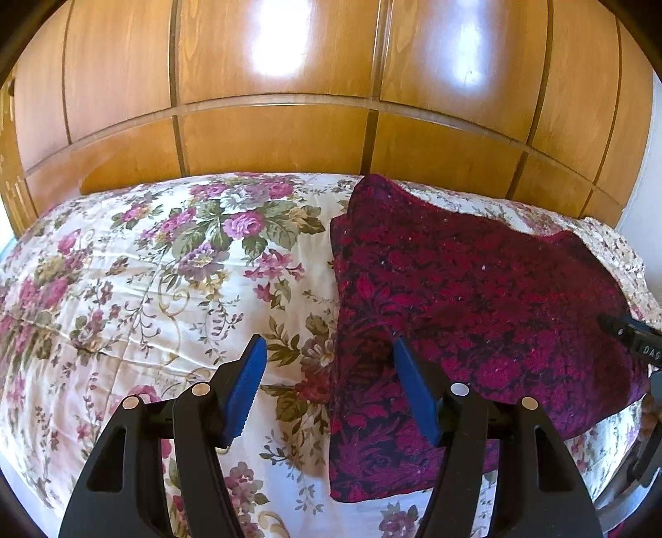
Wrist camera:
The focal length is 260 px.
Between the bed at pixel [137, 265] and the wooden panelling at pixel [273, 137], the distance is 347 mm.
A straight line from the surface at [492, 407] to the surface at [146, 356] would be 238 mm long.
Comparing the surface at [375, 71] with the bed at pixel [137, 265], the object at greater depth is the surface at [375, 71].
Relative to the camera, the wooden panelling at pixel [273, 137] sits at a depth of 438 mm.
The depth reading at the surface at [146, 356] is 168 mm.
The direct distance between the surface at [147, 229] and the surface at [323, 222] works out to 254 mm.
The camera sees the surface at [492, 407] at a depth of 66 mm.
